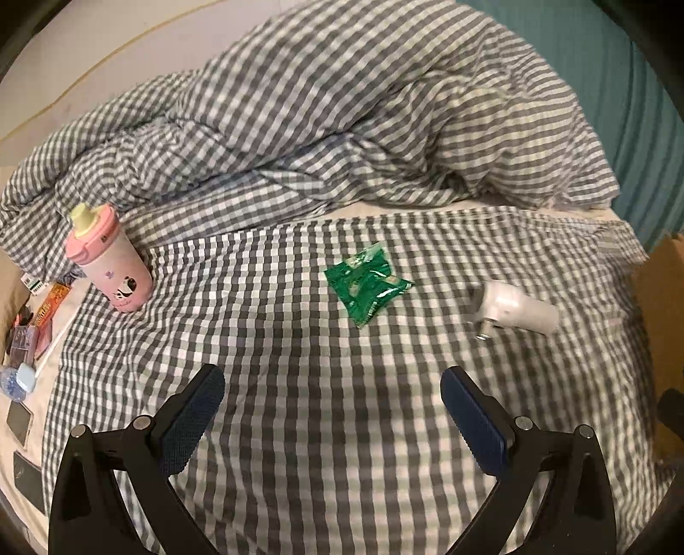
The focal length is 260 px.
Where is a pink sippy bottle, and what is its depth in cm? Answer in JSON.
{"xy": [109, 258], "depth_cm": 23.3}
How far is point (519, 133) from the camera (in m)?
0.222
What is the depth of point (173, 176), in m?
0.273
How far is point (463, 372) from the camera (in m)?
0.102
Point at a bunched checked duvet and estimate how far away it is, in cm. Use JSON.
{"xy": [342, 120], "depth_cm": 27.3}
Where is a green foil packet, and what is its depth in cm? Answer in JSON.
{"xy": [367, 282], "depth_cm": 26.0}
